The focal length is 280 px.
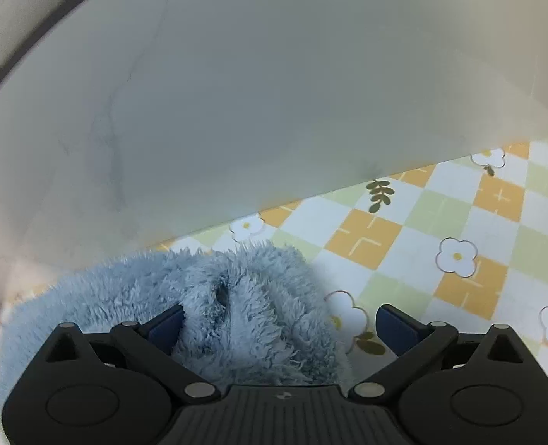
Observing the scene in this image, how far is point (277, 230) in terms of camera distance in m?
0.245

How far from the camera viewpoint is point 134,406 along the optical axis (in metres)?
0.044

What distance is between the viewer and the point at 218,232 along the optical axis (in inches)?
10.46

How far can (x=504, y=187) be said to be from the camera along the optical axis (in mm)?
192

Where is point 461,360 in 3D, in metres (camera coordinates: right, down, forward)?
(0.065, 0.047, 0.072)

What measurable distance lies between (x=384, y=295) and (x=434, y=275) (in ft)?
0.132

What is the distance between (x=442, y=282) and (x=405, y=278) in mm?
28

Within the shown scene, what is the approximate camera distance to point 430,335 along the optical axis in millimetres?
78

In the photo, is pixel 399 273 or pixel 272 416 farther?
pixel 399 273

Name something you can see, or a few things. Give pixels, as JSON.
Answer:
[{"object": "cloth", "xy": [261, 309]}, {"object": "pants", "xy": [225, 310]}]

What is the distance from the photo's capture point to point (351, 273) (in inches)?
7.72

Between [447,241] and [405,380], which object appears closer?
[405,380]

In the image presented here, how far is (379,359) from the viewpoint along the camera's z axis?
0.493 feet

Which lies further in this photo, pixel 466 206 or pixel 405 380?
pixel 466 206

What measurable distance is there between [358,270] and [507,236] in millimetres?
130

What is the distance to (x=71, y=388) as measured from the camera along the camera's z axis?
43mm

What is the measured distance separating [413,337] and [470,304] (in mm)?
97

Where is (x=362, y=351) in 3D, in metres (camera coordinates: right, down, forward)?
(0.056, 0.081, 0.157)
